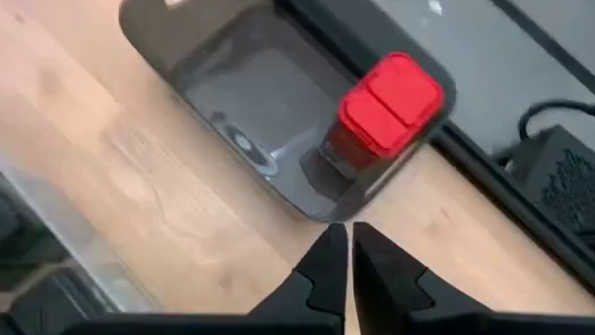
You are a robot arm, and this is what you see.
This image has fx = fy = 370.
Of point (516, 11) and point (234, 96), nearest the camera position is point (234, 96).
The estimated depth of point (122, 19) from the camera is 9 in.
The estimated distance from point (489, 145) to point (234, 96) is 49 in.
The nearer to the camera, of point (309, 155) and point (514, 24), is point (309, 155).
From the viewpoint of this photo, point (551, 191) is 27 in away.
